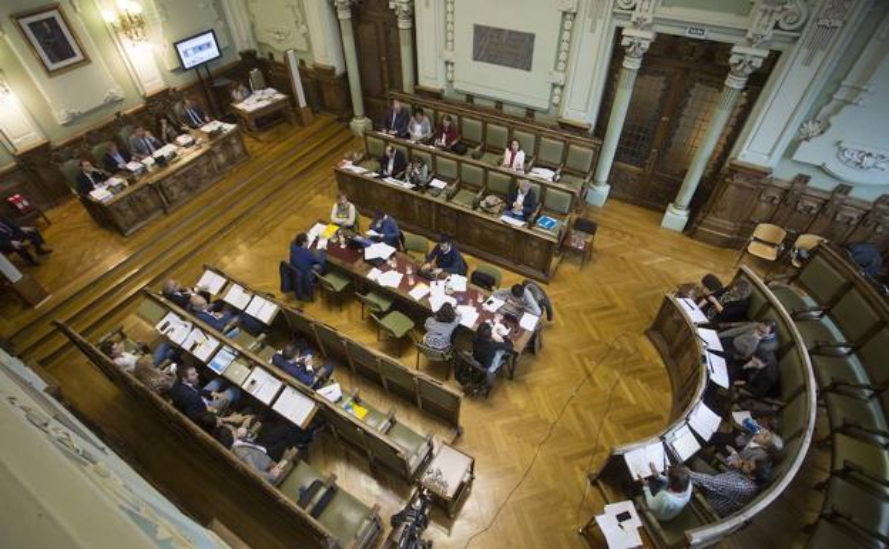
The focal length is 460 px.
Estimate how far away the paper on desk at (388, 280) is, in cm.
635.7
